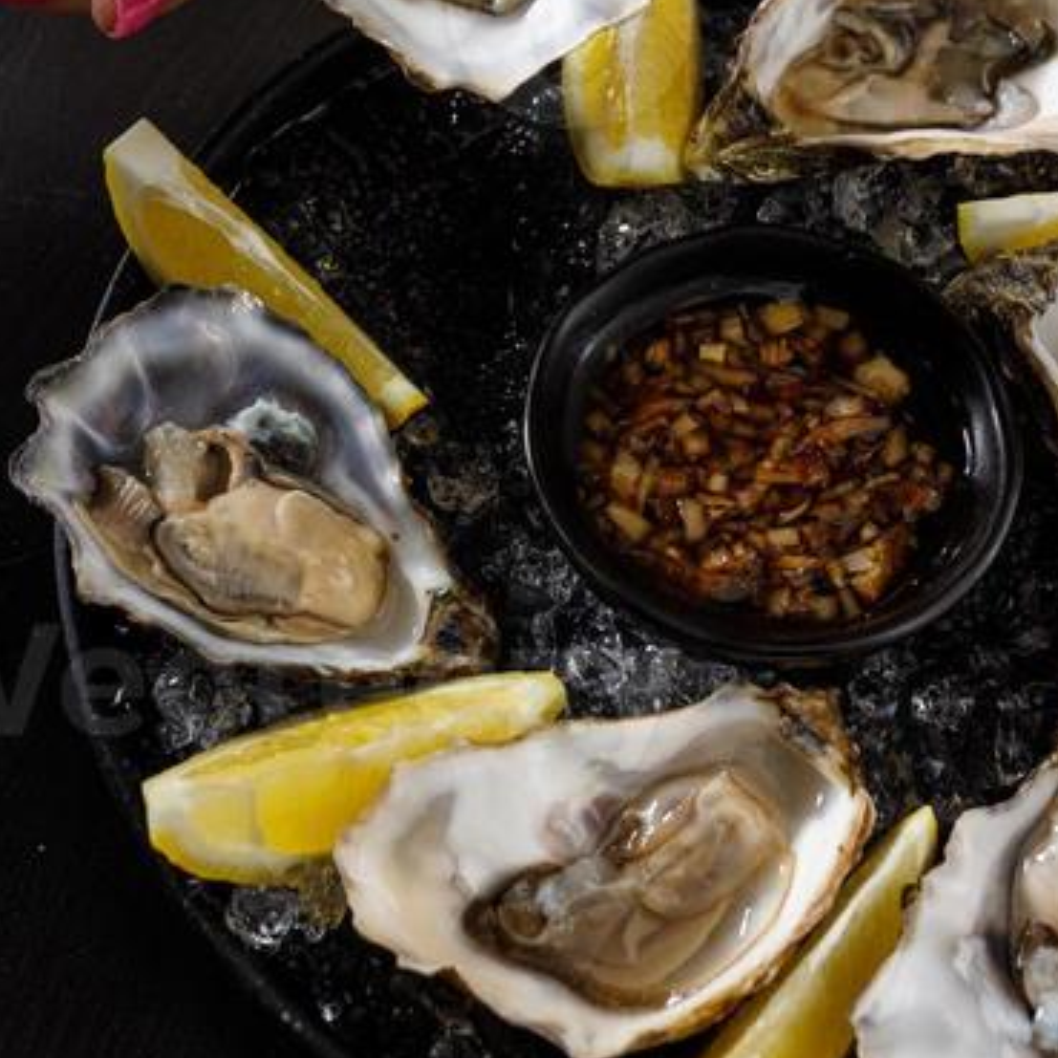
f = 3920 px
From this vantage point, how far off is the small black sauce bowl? 76.3 cm
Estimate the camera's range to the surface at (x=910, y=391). 75.9 cm
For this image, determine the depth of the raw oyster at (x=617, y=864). 72.1 cm
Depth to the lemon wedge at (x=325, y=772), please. 71.3 cm
